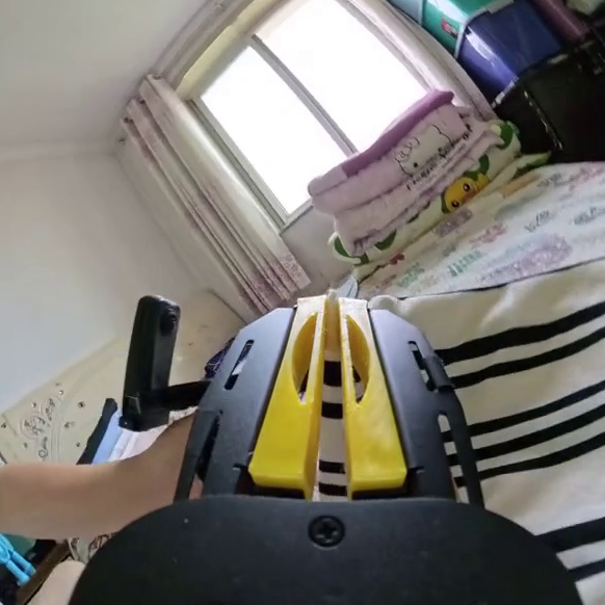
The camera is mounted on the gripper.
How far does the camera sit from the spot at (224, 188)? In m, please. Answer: 2.69 metres.
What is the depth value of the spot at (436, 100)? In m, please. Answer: 1.24 metres.
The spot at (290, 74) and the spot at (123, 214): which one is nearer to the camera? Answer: The spot at (290, 74).
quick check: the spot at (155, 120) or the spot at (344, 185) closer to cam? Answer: The spot at (344, 185).
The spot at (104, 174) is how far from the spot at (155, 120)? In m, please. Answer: 0.95 metres.
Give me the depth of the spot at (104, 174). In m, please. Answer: 2.98 metres.
